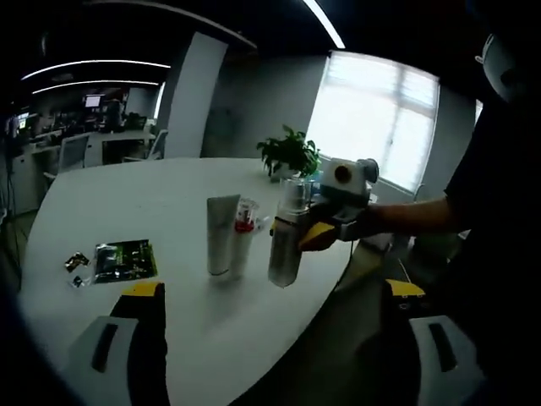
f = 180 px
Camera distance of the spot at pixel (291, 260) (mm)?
181 mm
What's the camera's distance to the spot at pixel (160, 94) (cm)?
417.2 cm
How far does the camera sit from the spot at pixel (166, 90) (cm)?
228.1 cm
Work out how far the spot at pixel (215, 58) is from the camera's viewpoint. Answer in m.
2.287 m
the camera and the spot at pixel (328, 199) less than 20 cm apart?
no
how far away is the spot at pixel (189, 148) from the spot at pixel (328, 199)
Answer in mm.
3209 mm
